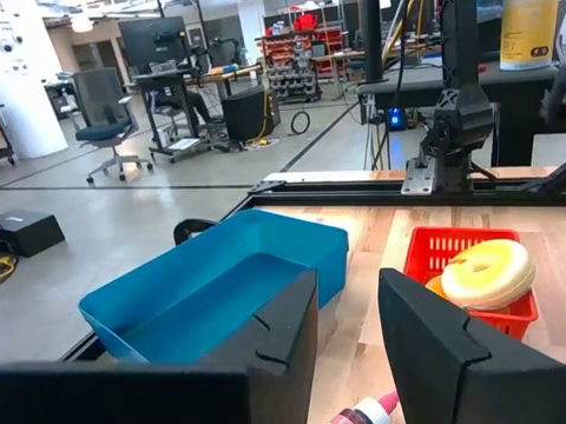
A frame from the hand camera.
Between the spot at pixel (x=168, y=319) and the blue bin at (x=214, y=289), what's the distance? Reply in plain English.
Answer:
Estimated: 0.2 ft.
which is deeper the spot at pixel (x=43, y=199) or the blue bin at (x=214, y=289)
Reply in plain English.
Answer:
I'd go with the spot at pixel (x=43, y=199).
Quick one: depth of the spot at pixel (x=160, y=250)? Reply in plain English.
Answer:
I'd say 8.5 ft.
What's the depth to the spot at pixel (x=14, y=123)? Reply in plain English.
Answer:
17.6 ft, roughly.
How far does the camera sit from the spot at pixel (x=13, y=147)? Reply in plain English.
Answer:
18.2 ft from the camera.
